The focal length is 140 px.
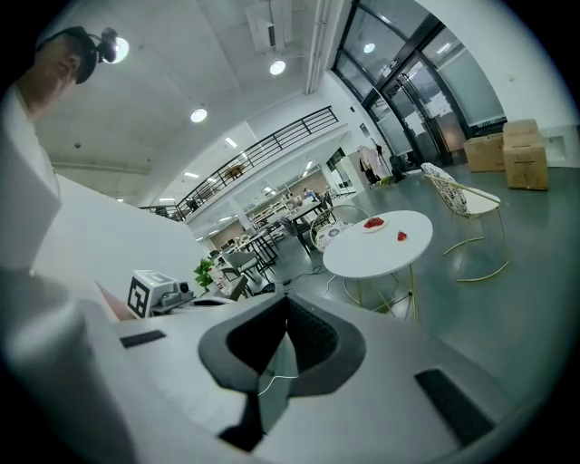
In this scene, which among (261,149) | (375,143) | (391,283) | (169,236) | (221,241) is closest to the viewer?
(391,283)

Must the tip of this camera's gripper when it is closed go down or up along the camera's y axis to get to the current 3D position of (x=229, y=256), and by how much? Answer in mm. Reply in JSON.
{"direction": "down", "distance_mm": 420}

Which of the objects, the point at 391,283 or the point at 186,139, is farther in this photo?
the point at 186,139

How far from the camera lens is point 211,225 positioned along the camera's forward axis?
207.74 inches

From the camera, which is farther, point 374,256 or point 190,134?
point 190,134

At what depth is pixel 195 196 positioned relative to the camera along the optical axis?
16.892 feet

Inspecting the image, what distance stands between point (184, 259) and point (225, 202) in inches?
116.46

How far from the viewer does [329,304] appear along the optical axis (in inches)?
3.14

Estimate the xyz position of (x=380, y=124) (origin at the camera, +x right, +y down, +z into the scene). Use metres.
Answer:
(2.815, -3.218, 3.161)

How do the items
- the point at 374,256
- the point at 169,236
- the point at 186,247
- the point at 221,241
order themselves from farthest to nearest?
the point at 221,241
the point at 186,247
the point at 169,236
the point at 374,256

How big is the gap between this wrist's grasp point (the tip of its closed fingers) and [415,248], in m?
0.464

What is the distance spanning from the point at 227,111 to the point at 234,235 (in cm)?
459.9

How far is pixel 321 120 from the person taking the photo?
4.340 metres

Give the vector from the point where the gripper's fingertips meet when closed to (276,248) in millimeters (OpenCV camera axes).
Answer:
(-348, 532, 3804)

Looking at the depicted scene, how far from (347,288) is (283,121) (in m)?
5.663

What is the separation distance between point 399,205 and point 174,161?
7.027 metres

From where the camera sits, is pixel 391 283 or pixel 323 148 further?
pixel 323 148

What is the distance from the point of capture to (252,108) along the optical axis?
12.616 ft

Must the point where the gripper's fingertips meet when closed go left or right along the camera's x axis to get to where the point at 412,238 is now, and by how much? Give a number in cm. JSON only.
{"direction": "right", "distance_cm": 43.8}

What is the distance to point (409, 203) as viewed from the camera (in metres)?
2.077

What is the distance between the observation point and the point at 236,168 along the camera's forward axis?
4812mm

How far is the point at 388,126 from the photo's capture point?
9.632 feet

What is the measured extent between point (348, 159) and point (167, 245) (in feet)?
20.688

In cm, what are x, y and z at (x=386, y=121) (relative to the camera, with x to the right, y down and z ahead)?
(284.9, -312.5, 288.9)

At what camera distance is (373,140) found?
11.393 ft

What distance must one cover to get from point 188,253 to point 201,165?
3.864 metres

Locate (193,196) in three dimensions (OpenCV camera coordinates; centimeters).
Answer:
(-410.2, -138.8, 510.6)
